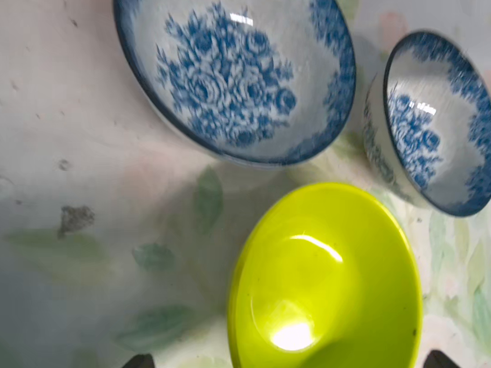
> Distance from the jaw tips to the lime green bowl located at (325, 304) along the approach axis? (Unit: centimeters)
7.2 cm.
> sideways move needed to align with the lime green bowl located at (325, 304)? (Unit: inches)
0.9 in to the right, more or less.
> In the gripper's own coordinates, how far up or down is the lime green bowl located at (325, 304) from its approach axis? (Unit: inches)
The gripper should go 2.2 in down.
